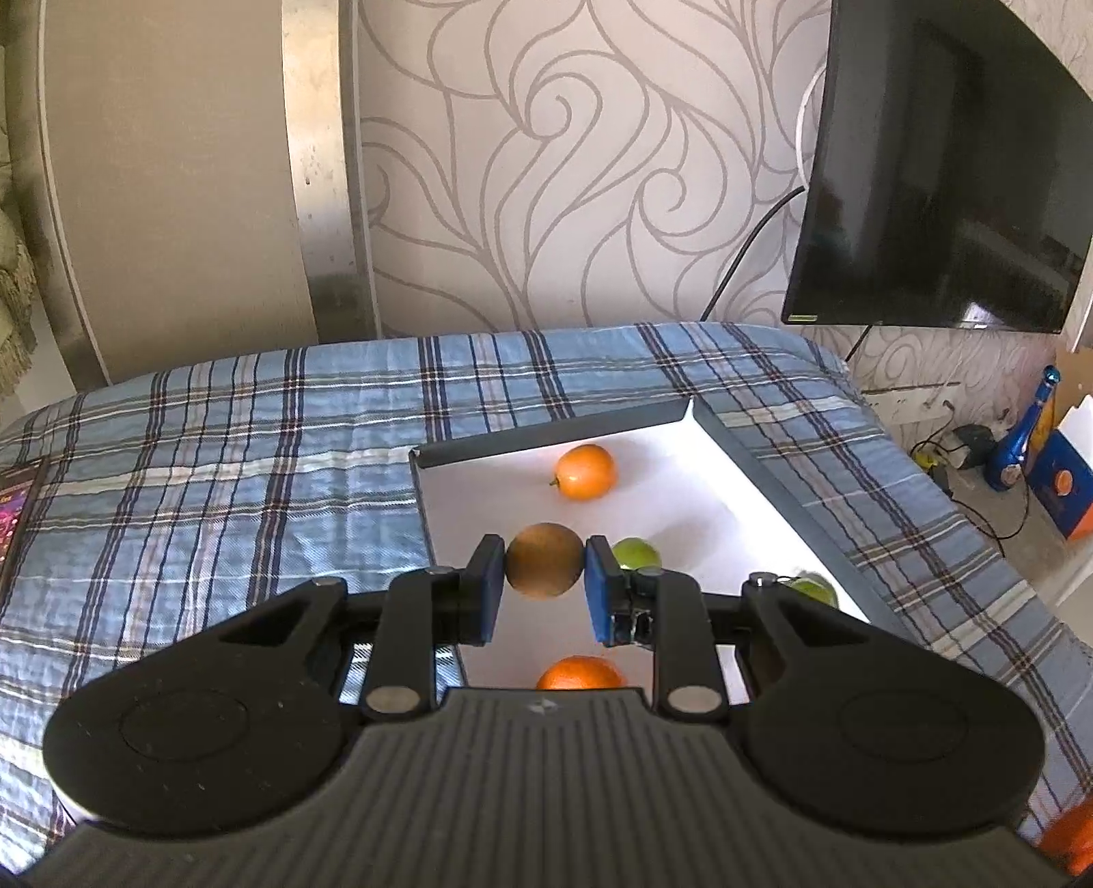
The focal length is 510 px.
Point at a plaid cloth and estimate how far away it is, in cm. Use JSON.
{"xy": [203, 488], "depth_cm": 28.2}
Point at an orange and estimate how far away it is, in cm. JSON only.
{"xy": [586, 473], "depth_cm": 27.4}
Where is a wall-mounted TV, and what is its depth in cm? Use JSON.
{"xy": [950, 207], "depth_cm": 46.9}
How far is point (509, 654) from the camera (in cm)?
20.9
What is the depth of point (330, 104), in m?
0.331
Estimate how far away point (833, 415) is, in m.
0.359
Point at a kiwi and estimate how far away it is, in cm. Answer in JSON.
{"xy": [544, 559], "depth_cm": 13.7}
